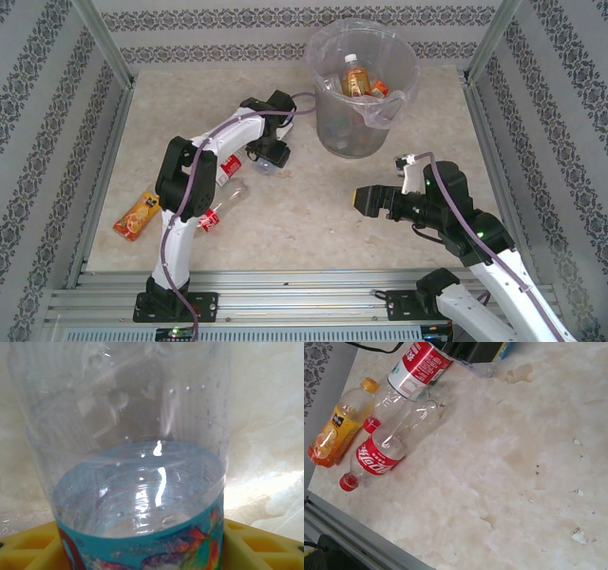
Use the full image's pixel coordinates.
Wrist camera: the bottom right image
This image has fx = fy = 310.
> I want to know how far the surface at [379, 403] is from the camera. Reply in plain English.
The camera's distance to the surface at [379, 403] comes out to 54.1 centimeters.
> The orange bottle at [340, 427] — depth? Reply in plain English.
Measured from the camera, the orange bottle at [340, 427] is 60.1 centimeters away.
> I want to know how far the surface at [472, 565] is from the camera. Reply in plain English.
Relative to the camera, the surface at [472, 565] sits at a depth of 36.5 centimeters.
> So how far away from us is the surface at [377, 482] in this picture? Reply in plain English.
Relative to the camera, the surface at [377, 482] sits at a depth of 54.9 centimeters.
